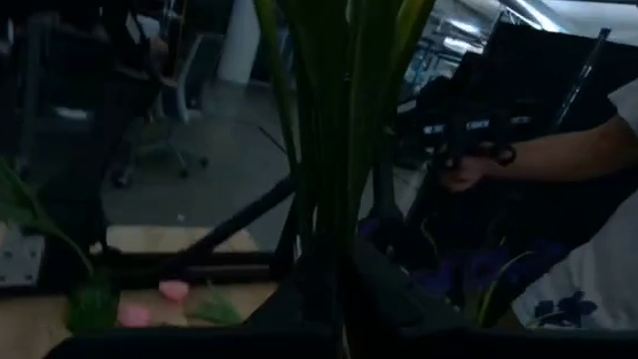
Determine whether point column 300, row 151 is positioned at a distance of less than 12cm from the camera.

yes

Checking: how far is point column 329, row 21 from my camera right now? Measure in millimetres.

78mm

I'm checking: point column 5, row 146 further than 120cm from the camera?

yes

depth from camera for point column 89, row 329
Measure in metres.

0.478m

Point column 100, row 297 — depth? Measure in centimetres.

49.1cm

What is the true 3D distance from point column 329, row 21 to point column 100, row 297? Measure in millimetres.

547mm

